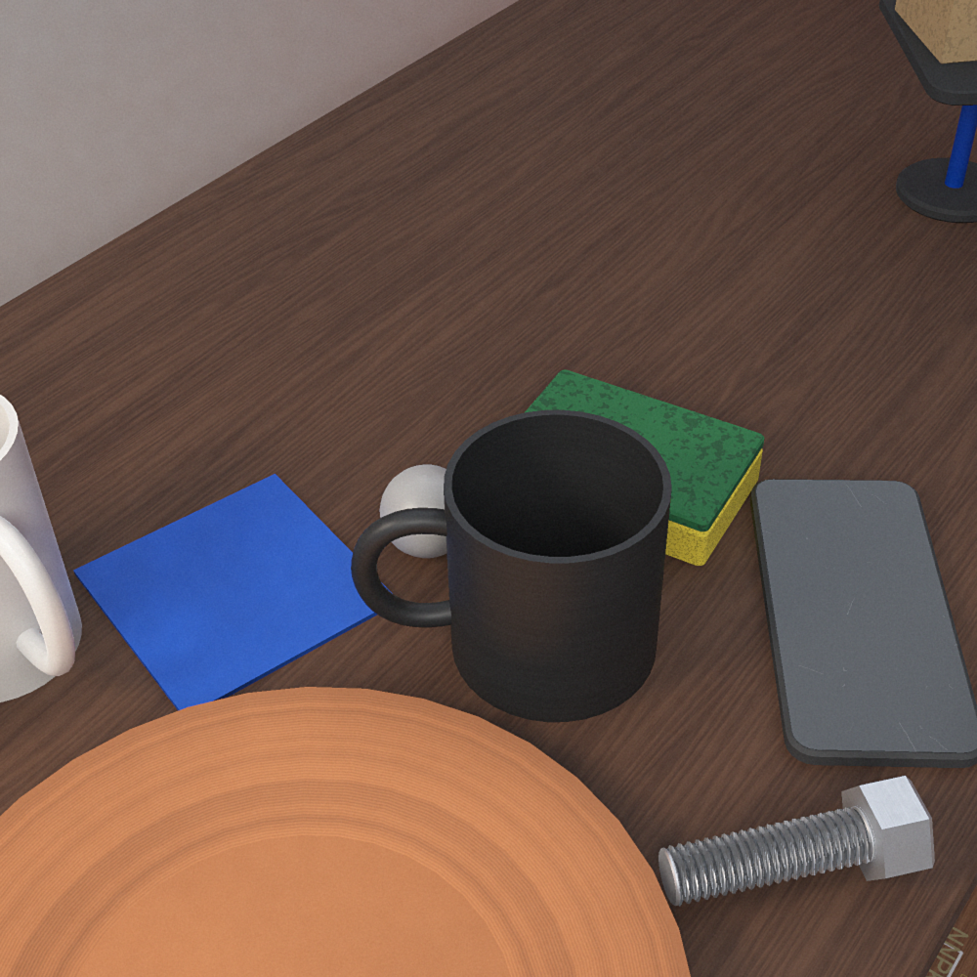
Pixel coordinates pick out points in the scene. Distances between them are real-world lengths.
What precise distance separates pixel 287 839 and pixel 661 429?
0.810 ft

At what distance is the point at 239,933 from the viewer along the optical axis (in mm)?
473

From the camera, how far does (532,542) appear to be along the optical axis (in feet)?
1.925

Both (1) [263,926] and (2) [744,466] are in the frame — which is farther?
(2) [744,466]

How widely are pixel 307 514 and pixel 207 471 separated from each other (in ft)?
0.194

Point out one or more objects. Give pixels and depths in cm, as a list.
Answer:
- mug (45, 601): 49.1 cm
- tile (229, 592): 59.2 cm

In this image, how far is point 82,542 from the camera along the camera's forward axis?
61.9cm

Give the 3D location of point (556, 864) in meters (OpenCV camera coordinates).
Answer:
(0.023, 0.128, 0.480)

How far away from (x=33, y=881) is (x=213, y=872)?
60 millimetres

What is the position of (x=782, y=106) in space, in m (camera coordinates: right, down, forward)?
(0.188, -0.245, 0.904)

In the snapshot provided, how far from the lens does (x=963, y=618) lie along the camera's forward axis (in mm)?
577

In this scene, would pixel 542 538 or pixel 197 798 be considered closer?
pixel 197 798

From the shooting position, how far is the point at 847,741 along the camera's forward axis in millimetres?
522

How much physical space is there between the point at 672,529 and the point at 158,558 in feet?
0.724

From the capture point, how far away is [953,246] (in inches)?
30.71

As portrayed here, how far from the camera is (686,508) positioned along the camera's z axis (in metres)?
0.589

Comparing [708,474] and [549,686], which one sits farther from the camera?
[708,474]

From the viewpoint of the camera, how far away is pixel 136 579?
59.8 centimetres
